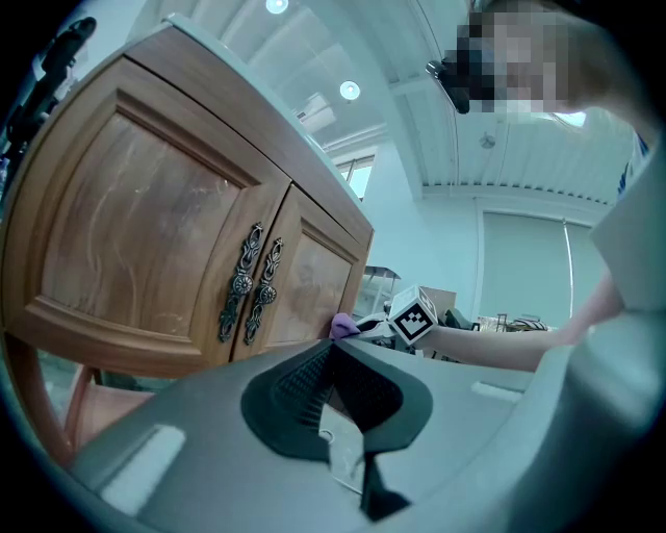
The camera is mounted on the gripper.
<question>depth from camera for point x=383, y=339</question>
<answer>Roughly 0.27 meters</answer>
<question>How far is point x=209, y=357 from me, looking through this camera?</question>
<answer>Roughly 0.14 meters</answer>
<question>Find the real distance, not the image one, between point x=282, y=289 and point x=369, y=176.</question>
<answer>Roughly 4.14 meters</answer>
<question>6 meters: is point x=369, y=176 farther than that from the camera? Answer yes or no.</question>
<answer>No</answer>
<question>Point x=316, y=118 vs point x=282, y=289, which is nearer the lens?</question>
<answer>Point x=282, y=289</answer>
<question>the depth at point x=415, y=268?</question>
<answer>Roughly 2.45 meters</answer>
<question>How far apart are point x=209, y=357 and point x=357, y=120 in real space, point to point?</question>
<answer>Roughly 5.13 meters</answer>
